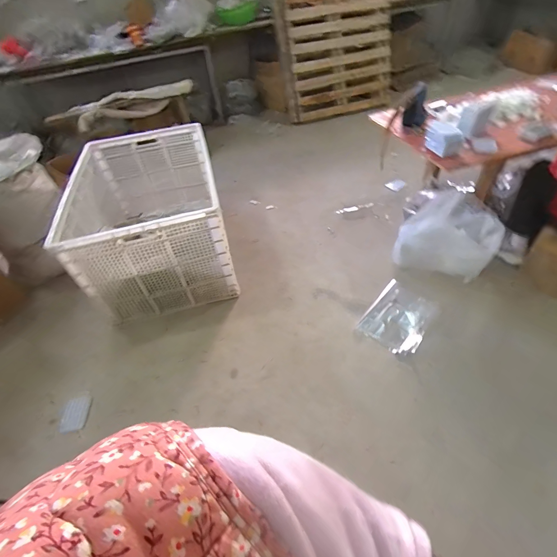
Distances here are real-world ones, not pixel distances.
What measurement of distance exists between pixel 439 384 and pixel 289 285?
782 millimetres

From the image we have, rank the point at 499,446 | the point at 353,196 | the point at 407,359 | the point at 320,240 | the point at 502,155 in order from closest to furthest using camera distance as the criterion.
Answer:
the point at 499,446 → the point at 407,359 → the point at 502,155 → the point at 320,240 → the point at 353,196

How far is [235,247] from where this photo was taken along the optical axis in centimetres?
175.4

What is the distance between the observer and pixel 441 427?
1077 mm

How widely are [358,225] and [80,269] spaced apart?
1.502 meters

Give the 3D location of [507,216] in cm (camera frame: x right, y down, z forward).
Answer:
(119.6, -32.3, 166.8)

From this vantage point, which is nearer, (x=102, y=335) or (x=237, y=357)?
(x=237, y=357)

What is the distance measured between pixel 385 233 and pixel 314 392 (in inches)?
41.66

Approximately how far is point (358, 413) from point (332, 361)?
0.226 meters

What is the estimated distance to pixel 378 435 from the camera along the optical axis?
1.111 meters

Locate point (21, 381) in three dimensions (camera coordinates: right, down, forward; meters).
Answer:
(-1.185, 0.473, 1.476)

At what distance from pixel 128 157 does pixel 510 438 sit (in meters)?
2.305

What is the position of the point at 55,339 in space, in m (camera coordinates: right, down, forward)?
(-1.067, 0.290, 1.530)

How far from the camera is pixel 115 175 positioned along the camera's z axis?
2.000 metres

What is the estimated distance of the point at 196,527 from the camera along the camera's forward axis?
138 mm

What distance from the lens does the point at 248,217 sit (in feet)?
6.957

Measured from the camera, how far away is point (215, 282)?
60.33 inches

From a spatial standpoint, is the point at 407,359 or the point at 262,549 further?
the point at 407,359

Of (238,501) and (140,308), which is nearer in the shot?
(238,501)

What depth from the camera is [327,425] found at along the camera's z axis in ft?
3.866

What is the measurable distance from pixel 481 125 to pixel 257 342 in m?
1.426

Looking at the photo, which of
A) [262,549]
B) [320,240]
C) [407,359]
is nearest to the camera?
[262,549]

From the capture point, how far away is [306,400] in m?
1.250
